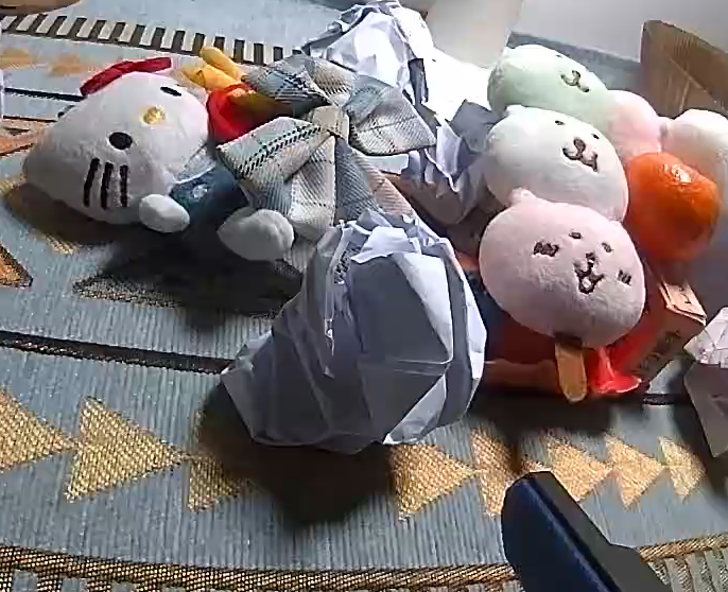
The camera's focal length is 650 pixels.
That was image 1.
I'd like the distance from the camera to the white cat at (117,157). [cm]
The camera is 17.6 centimeters from the white cat at (117,157).
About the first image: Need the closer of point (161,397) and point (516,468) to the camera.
Point (161,397), by the look of it.
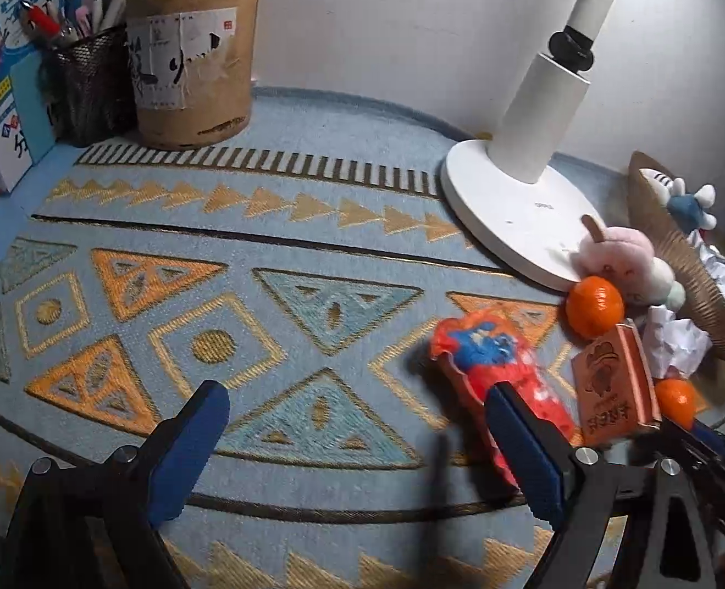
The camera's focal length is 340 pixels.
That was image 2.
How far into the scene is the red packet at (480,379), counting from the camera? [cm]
It's 12.7 centimeters away.
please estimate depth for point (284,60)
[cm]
Estimated at 23.6 centimeters.
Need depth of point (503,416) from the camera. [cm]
Close to 9.8 centimeters.
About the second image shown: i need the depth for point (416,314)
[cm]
It's 16.6 centimeters away.
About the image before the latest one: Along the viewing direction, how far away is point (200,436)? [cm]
Depth: 15.6 centimeters.
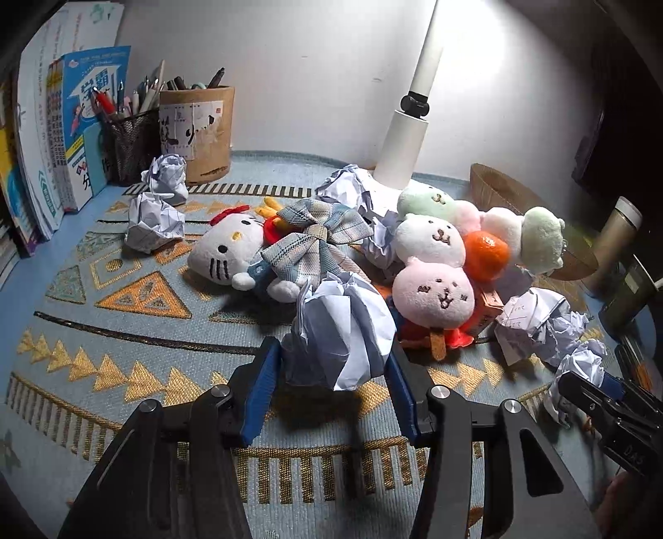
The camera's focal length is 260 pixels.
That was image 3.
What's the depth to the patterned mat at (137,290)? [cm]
Close to 15.2 centimeters.
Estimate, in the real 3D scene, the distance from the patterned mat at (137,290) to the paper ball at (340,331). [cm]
Best guess: 15.9 centimeters.
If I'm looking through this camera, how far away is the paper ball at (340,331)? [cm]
Looks like 9.3 centimeters.
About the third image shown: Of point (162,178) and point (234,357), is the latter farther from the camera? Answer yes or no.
no
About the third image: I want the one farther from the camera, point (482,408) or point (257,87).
The farther one is point (257,87).
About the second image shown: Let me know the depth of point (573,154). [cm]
About 29.5 centimeters from the camera.
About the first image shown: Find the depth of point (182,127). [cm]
Depth: 18.5 centimeters.
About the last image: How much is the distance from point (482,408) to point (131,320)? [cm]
~20.0 centimeters
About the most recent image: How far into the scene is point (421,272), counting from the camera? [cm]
It's roughly 14.1 centimeters from the lens.
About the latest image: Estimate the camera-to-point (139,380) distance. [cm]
10.9 centimeters.
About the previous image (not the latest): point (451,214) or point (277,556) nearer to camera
Point (277,556) is in front.
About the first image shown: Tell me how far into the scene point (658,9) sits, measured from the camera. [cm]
It's about 43.9 centimeters away.
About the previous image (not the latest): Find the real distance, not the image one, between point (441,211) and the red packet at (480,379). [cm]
12.7 centimeters
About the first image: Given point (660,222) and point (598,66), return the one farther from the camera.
It would be point (598,66).
